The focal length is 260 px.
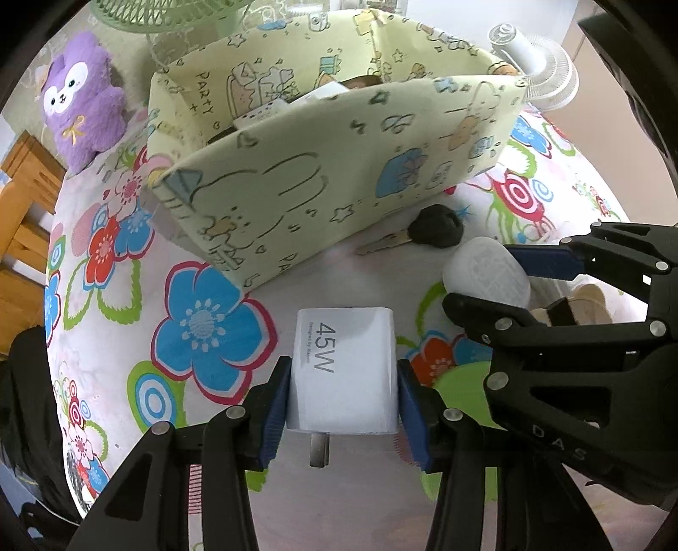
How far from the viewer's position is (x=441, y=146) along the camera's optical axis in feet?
0.346

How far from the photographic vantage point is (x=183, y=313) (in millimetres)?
142

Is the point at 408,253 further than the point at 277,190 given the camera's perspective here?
Yes

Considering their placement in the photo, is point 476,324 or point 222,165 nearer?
point 222,165

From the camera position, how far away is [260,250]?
0.110 m

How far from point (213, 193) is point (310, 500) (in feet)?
0.508

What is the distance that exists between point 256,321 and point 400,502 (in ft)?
0.445

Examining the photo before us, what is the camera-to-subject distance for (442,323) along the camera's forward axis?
14.1cm

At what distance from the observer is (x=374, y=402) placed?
3.69 inches

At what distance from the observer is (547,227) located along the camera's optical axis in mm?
163

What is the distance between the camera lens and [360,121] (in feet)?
0.234

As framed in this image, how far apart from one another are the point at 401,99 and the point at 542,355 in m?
0.096

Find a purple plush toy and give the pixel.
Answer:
[83,101]

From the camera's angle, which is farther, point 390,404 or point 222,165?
point 390,404

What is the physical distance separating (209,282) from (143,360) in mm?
73

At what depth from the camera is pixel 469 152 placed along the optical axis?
12.6 cm

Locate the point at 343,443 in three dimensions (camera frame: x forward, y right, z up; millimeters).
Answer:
(123, 1, -79)

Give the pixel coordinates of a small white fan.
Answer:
[538, 63]

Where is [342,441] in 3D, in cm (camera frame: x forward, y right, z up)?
(12.4, 0.1, -7.7)
